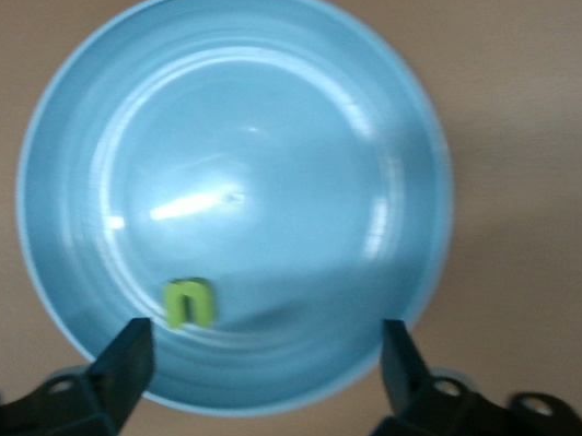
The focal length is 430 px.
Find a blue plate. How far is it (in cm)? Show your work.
Position in the image: (235, 158)
Edges: (55, 77), (417, 317)
Apparent size = sqrt((417 - 55)^2 + (317 - 77)^2) = 434 px
True size ≈ 20.1 cm
Depth = focal length * true size / apparent size = 430 * 20.1 / 434 = 19.9 cm
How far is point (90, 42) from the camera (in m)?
0.196
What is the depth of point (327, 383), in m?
0.193
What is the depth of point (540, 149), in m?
0.216
